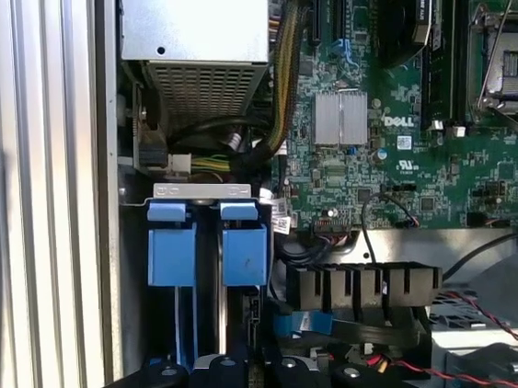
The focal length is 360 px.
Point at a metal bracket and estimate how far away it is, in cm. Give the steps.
Pixel: (202, 190)
Edges: (153, 191), (250, 191)
Size in the image = 250 - 153 = 97 px
Actual size: about 4.5 cm
Distance = focal length * actual size / size in the image = 360 * 4.5 / 97 = 16.7 cm
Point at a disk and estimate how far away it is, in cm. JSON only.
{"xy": [244, 257], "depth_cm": 16.9}
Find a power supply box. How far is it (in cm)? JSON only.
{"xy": [196, 37], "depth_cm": 15.2}
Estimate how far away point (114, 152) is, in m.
0.149
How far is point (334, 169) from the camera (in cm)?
31.0
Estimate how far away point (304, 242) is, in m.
0.312
